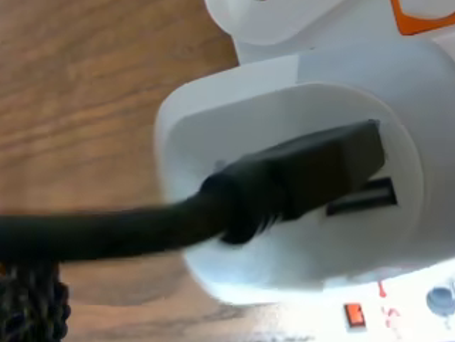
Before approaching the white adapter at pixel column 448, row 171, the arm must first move 3.1cm right and 2.8cm up.
